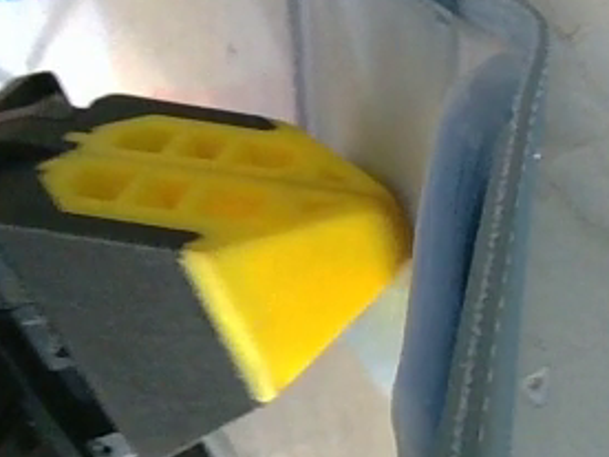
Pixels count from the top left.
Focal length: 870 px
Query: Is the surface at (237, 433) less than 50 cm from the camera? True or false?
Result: True.
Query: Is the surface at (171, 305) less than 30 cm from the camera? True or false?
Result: True.
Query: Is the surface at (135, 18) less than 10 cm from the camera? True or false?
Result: False.
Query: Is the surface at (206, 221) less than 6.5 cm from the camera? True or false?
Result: False.
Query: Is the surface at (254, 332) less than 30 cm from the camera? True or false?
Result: True.
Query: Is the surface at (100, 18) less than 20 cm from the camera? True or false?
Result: False.
